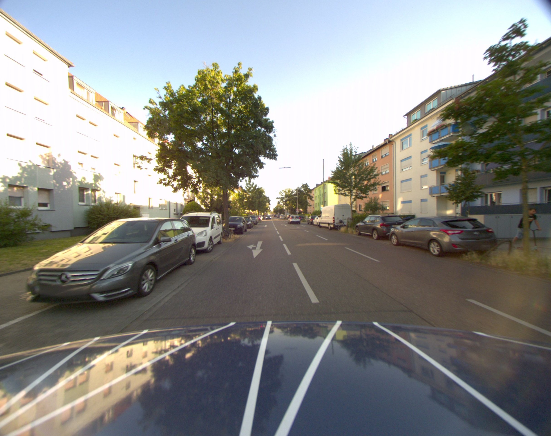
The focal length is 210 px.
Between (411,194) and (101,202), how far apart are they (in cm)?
3394

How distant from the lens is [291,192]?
67.7m

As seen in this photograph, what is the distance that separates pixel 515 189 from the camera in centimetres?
1671

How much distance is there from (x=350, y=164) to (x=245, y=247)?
1153 cm

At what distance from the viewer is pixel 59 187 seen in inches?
524

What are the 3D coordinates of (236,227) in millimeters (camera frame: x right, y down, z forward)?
(-3308, 776, 17183)

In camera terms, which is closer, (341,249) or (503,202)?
(341,249)

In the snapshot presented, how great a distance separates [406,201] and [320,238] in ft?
68.7

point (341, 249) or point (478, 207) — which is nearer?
point (341, 249)

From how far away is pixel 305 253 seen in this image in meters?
8.52

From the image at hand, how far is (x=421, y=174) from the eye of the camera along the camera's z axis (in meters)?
25.3

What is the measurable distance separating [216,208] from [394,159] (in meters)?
30.1

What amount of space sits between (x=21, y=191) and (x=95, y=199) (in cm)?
560

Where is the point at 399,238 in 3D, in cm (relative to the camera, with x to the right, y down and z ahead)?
(592, 96, 1010)

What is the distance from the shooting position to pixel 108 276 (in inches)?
134

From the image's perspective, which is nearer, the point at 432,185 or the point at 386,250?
the point at 386,250

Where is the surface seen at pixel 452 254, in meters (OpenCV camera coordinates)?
(6.07, 1.25, 7.27)

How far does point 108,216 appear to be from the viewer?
15072mm

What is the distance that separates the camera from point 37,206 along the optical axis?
12019 mm

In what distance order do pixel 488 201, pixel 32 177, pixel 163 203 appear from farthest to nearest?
pixel 163 203 → pixel 488 201 → pixel 32 177

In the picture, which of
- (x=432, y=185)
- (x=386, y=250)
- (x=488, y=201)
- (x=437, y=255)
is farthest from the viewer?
(x=432, y=185)

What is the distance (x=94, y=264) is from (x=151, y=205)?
24844 mm

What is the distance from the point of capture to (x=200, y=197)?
114ft
